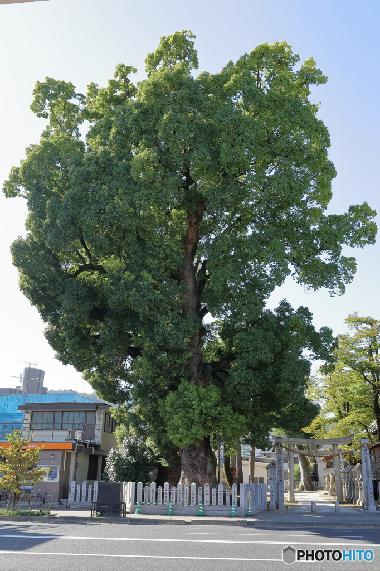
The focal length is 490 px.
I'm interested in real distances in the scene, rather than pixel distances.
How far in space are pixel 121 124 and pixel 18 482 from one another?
1632cm

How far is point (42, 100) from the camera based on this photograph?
26156 millimetres

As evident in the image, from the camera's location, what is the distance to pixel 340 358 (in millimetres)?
30672

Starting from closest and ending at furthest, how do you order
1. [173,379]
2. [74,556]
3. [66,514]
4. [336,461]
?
[74,556] → [66,514] → [173,379] → [336,461]

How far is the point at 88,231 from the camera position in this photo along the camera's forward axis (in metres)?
21.6

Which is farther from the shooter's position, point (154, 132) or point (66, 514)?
point (154, 132)

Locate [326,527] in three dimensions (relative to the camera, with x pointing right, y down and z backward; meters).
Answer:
(4.44, 7.87, -16.02)

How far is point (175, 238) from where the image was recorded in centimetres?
2530

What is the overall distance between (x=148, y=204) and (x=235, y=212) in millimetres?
5144

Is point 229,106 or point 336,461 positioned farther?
point 336,461

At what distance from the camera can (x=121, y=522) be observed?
17812mm

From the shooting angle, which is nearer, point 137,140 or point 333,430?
point 137,140

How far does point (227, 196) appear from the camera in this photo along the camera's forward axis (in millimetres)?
21969

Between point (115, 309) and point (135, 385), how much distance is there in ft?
12.7

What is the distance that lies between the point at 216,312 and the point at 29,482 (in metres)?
10.8

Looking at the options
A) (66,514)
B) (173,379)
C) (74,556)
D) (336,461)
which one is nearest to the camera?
(74,556)

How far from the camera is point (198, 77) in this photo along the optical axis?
2433cm

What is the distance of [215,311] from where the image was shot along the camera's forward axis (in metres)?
23.0

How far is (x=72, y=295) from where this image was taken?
22219 millimetres

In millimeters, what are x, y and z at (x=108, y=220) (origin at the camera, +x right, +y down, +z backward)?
(-3464, -2774, -21062)

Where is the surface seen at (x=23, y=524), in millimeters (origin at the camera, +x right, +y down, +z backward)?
(-5188, 7464, -15375)

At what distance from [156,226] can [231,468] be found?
20.5m

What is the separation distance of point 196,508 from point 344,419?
13409mm
